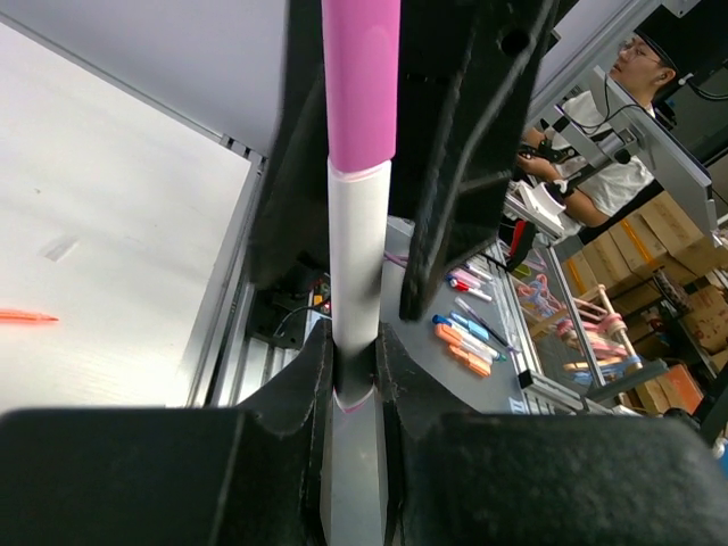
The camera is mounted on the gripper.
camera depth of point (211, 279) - 51 centimeters
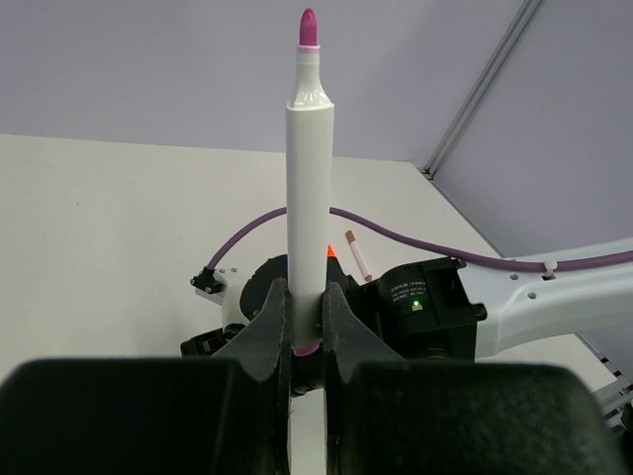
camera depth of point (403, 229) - 84 centimeters
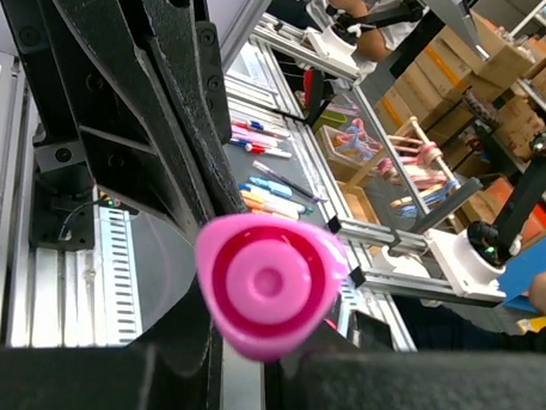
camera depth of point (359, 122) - 271 centimeters
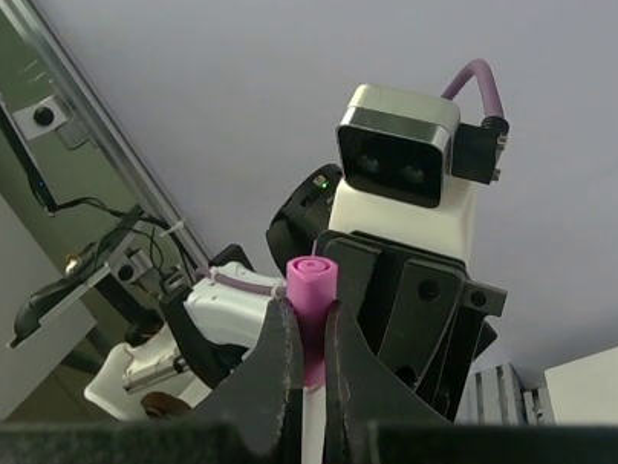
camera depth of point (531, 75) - 63 centimeters
